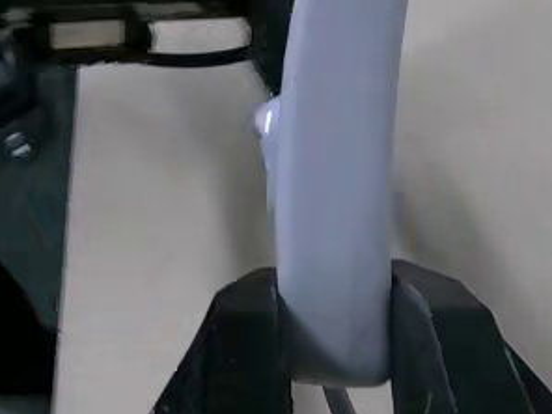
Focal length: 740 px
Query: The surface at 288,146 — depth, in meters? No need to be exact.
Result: 0.09 m
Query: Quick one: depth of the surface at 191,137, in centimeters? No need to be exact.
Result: 34 cm
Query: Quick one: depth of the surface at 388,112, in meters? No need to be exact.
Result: 0.09 m
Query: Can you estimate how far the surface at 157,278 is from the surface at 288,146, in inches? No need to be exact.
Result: 8 in
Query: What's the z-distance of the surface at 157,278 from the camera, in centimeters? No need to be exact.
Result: 29 cm
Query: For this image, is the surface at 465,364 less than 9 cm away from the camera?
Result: yes
